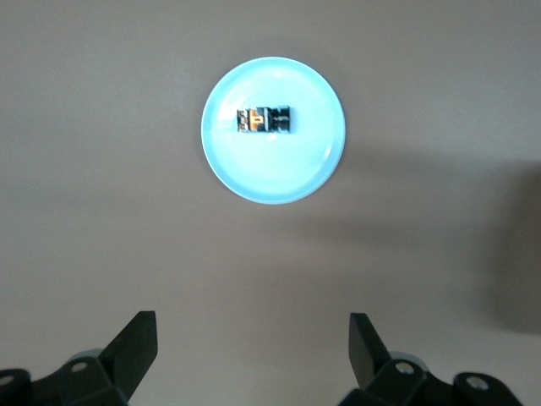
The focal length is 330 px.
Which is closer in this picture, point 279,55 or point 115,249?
point 279,55

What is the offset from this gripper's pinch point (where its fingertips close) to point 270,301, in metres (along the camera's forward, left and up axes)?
(0.333, -0.006, -0.082)

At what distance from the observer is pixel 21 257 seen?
19.54 inches

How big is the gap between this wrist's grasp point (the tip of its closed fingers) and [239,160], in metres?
0.308

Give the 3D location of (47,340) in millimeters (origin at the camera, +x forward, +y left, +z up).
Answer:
(528, 367, -218)

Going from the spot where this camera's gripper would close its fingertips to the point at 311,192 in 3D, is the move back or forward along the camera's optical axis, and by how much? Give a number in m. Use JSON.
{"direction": "forward", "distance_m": 0.277}

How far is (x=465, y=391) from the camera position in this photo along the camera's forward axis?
93 mm

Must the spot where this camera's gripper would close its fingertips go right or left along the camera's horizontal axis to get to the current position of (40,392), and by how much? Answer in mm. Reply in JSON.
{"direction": "left", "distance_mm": 61}

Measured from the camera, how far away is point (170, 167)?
17.98 inches

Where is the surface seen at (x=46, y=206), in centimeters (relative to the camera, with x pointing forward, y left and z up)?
(47.6, 33.3, 0.0)

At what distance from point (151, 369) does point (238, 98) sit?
0.448 m

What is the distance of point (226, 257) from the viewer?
0.484 meters

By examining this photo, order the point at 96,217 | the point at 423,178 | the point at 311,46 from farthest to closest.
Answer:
1. the point at 96,217
2. the point at 423,178
3. the point at 311,46

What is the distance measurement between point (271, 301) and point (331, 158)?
9.11 inches

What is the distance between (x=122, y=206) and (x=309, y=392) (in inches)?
16.41

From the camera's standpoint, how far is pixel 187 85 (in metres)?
0.431

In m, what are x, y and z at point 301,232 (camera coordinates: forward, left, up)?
(0.471, -0.040, -0.037)

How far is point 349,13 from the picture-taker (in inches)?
15.94

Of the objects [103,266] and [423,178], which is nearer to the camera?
[423,178]

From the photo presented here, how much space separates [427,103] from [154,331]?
1.386 feet

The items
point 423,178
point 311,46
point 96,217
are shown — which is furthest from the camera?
point 96,217

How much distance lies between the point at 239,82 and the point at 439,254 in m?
0.367

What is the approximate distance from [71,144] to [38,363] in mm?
373

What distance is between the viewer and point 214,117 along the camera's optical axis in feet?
1.406

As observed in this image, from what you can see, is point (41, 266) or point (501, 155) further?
point (41, 266)

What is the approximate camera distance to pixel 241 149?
0.440m

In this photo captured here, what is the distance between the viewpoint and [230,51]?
42.0cm
